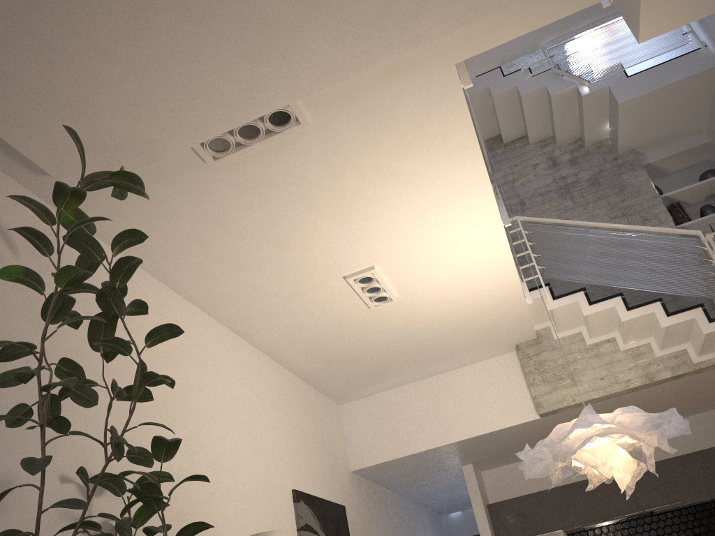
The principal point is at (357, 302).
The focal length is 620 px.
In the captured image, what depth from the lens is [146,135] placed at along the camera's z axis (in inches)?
127

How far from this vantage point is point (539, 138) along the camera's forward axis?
7.87 m

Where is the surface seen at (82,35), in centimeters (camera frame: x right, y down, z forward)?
(-119, -115, 268)

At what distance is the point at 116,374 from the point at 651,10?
3786mm

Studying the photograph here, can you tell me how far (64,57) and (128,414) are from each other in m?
2.04

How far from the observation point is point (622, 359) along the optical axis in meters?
6.46

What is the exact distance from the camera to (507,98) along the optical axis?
739cm

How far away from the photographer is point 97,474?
3.14 m

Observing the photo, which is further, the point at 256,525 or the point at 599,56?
the point at 599,56

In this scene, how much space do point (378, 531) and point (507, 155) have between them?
4.98 meters

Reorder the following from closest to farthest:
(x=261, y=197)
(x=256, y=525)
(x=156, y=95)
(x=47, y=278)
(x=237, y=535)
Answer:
(x=156, y=95)
(x=47, y=278)
(x=261, y=197)
(x=237, y=535)
(x=256, y=525)

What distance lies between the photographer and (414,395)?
7.31 meters

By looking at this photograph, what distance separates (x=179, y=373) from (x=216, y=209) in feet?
4.08

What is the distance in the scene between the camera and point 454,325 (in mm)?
6205

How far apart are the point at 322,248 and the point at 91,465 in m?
2.16

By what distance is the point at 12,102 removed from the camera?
2.90 metres

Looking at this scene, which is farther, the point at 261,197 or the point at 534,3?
the point at 261,197

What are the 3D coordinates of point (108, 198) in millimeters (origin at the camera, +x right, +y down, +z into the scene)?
(-1509, -628, 3749)

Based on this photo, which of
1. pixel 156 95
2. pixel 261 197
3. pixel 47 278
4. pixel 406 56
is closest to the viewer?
pixel 156 95

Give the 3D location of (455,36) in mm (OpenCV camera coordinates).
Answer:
(506, -1368, 3186)

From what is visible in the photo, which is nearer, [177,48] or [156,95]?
[177,48]

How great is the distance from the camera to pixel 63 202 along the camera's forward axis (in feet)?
7.75

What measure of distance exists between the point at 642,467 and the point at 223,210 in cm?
319
